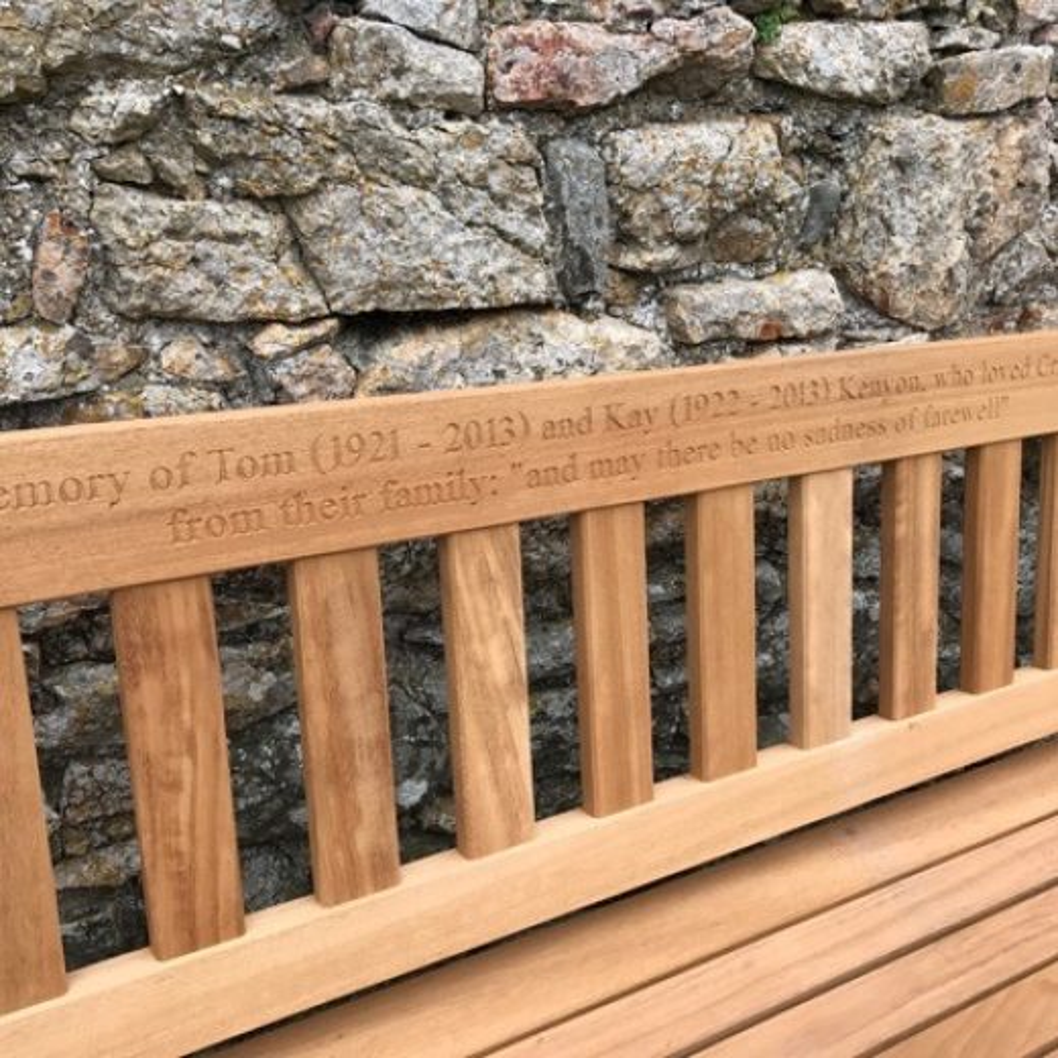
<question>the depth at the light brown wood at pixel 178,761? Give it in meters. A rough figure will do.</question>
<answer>About 1.57 meters</answer>
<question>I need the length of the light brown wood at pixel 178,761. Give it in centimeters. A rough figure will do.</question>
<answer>About 28 centimeters</answer>
